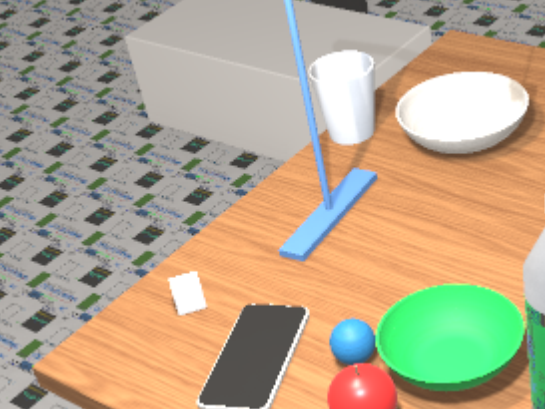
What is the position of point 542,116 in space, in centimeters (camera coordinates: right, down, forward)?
(31.6, -10.3, 133.7)

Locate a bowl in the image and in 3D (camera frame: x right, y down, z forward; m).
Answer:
(462, 110), at (0.227, -0.112, 1.367)

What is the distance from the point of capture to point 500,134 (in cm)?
125.7

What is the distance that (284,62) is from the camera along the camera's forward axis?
2.896m

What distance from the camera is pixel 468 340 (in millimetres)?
1039

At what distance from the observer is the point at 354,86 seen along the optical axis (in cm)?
131.3

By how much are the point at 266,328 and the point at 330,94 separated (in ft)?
1.104

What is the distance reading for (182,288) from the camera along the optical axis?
1.146 meters

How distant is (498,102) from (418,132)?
0.104 metres

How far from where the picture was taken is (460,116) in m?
1.363

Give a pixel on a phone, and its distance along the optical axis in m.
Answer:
(254,360), 1.068 m

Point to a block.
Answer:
[188, 294]

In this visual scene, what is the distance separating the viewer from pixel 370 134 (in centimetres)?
136.9

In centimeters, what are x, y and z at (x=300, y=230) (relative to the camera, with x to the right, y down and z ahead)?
(3.0, 2.8, 122.0)

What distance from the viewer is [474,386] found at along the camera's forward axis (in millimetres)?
965

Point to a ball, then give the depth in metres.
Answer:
(352, 342), 1.021 metres
